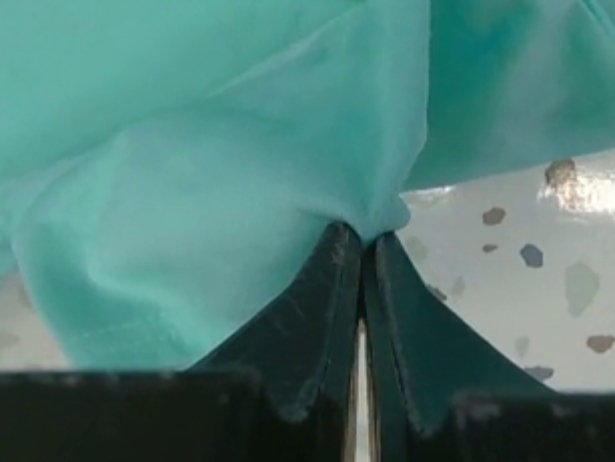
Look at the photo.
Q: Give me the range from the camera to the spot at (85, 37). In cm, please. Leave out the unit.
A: 29.6
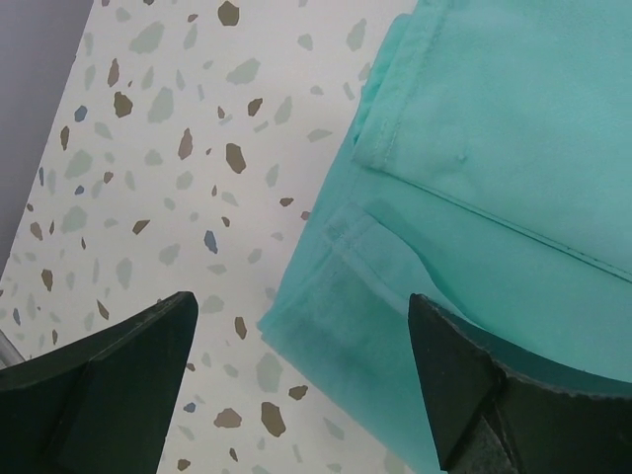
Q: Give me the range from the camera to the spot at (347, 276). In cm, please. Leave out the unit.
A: 20.3
